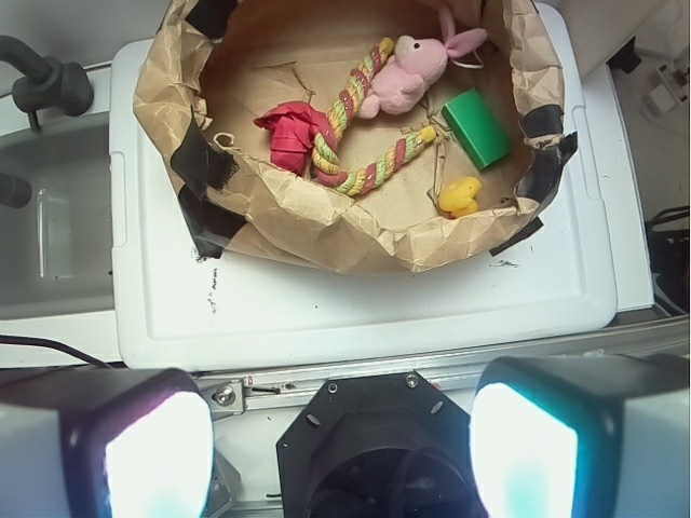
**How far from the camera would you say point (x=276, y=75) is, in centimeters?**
Roughly 30.1cm.

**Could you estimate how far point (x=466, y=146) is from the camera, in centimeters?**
Roughly 28.3cm.

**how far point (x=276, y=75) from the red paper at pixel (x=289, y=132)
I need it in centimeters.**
Roughly 8.3cm.

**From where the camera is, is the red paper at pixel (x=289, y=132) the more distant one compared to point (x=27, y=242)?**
Nope.

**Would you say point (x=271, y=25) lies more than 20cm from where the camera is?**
Yep.

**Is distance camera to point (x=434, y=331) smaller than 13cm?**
Nope.

